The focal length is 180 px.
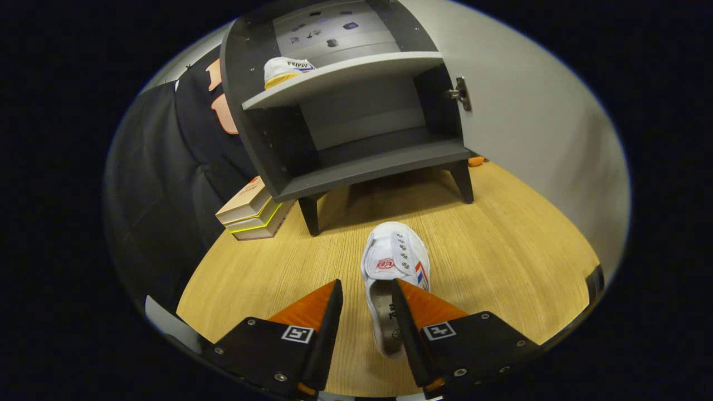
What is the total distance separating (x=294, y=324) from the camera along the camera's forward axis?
0.076 metres

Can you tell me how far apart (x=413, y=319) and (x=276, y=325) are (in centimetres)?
7.3

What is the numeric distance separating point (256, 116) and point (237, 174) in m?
0.601

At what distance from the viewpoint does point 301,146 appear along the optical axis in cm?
40.4

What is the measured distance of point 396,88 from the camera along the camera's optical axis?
0.394 metres

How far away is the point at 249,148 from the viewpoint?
0.226m

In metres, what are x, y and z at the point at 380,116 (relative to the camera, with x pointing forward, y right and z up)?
(0.451, 0.050, 0.293)

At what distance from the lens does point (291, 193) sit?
0.278m

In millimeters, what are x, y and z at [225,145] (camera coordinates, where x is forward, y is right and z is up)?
(602, -611, 323)

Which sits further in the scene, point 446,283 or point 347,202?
point 347,202

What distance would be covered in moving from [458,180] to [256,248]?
0.463m

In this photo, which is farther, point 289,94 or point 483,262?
point 289,94

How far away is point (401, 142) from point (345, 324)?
0.374 meters

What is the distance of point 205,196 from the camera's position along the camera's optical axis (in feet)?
2.119

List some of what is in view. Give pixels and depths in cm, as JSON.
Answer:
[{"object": "floor", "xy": [501, 262], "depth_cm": 17.7}]

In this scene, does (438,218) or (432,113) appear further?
(432,113)

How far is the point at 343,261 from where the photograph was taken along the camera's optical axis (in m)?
0.279

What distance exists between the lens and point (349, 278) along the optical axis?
246 mm
